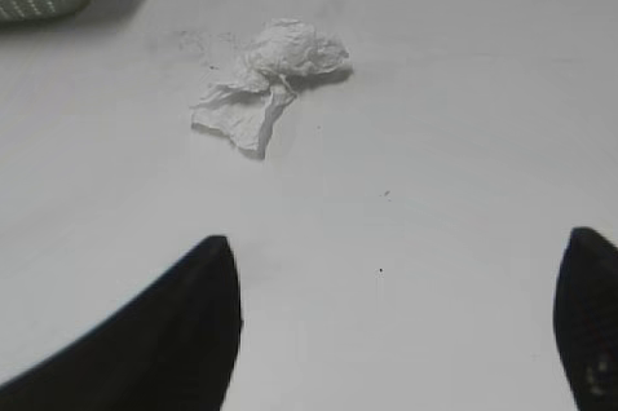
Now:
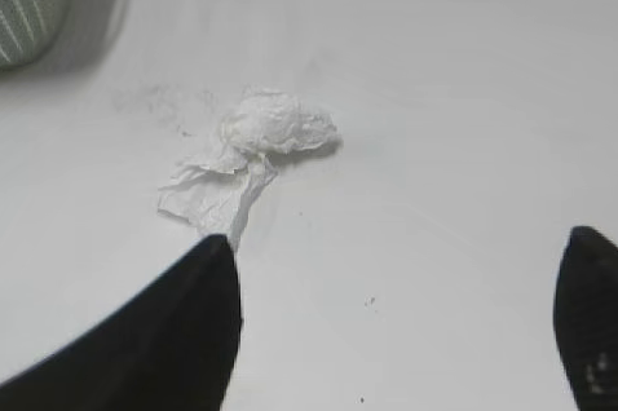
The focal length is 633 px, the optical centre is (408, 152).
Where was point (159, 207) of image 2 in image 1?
[193, 121]
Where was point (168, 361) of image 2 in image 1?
on the gripper
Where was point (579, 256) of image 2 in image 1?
on the gripper
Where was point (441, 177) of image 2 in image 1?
[444, 95]
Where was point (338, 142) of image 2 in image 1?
[349, 71]
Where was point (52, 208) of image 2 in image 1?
[97, 127]
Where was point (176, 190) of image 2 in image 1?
[207, 108]
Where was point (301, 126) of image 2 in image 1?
[317, 50]
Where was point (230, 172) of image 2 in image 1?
[255, 91]
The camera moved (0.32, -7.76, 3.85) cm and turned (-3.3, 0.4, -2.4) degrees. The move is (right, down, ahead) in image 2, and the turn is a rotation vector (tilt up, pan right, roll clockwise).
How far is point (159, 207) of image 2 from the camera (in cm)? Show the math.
Match in image 1: (193, 121)
Lens distortion: small
Corrected for the turn = (193, 121) rotated by (3.3, -0.4, 2.4) degrees = (189, 75)
Parallax in y = 75 − 207 = -132 px
Pixels from centre = 75 − 152 = -77 px
Depth = (focal length × move down − pixels from centre × move ahead) ÷ parallax = (633 × (-7.76) − (-77) × 3.85) ÷ (-132) = (-4912.08 − (-296.45)) ÷ (-132) = -4615.63 ÷ (-132) = 35.0 cm
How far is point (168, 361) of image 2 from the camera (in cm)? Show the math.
Match in image 1: it moves with the camera, so can't triangulate
Estimated depth ≈ 8.8 cm
